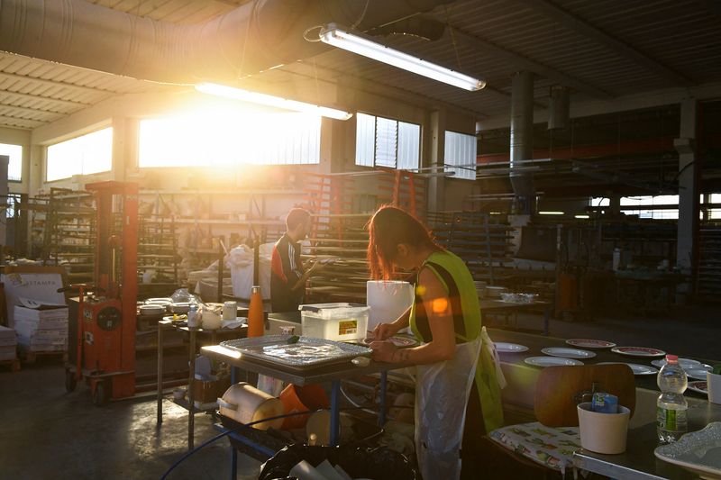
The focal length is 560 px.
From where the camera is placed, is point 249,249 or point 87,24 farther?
point 249,249

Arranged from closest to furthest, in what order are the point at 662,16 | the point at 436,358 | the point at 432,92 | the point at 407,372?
1. the point at 436,358
2. the point at 407,372
3. the point at 662,16
4. the point at 432,92

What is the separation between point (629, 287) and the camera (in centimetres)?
1205

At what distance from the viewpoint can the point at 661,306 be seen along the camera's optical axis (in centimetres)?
1153

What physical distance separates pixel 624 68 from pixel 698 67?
4.79 ft

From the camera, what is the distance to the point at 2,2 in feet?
16.5

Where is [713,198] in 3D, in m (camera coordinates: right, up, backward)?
(12.76, 1.50, -20.19)

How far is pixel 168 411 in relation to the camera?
484 cm

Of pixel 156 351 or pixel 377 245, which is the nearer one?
pixel 377 245

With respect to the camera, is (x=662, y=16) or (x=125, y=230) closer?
(x=125, y=230)

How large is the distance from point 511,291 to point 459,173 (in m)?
5.70

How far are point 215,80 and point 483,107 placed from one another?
355 inches

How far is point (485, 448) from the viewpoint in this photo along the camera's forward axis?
2.56 metres

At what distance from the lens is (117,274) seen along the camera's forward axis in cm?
532

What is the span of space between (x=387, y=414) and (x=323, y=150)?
855cm

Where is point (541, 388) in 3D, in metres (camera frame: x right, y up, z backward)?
(0.72, -0.59, -2.22)

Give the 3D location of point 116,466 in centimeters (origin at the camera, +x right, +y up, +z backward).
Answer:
(-159, -148, -363)

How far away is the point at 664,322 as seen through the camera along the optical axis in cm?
1022

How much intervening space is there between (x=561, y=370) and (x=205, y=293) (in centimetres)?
810

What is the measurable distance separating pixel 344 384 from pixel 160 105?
10.7m

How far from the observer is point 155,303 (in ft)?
17.4

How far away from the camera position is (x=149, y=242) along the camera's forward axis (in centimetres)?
1132

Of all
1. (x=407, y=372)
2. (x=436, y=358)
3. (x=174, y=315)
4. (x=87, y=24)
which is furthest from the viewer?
(x=87, y=24)
